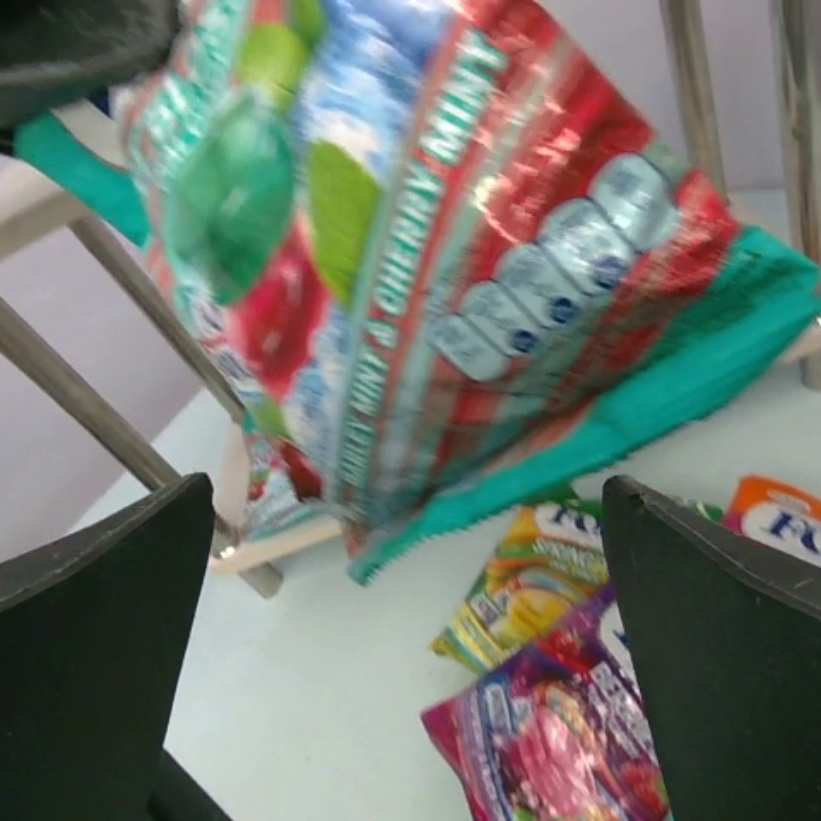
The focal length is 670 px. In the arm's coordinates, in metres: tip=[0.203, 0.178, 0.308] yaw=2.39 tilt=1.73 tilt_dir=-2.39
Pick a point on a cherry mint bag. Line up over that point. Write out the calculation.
Cherry mint bag: pixel (460, 286)
Where the gripper would land: (404, 489)
Gap right in the image: about 0.035 m
Gap up in the image: about -0.018 m, ignoring height (the point only appears above the landing spot because of the viewpoint)
Image right, in the arm's axes = (cos(yaw), sin(yaw)) = (cos(2.39), sin(2.39)) = (-0.731, 0.683)
Image up, in the arm's axes = (-sin(yaw), cos(yaw)) = (-0.683, -0.731)
Move = gap right * image right + gap up * image up = 0.035 * (-0.731, 0.683) + (-0.018) * (-0.683, -0.731) = (-0.013, 0.037) m
Goal = tip + move = (0.203, 0.178) + (-0.013, 0.037) = (0.190, 0.215) m
Distance to move = sqrt((-0.013)^2 + 0.037^2) = 0.039 m
Already lined up (within 0.02 m)? 0.039 >= 0.02, so no
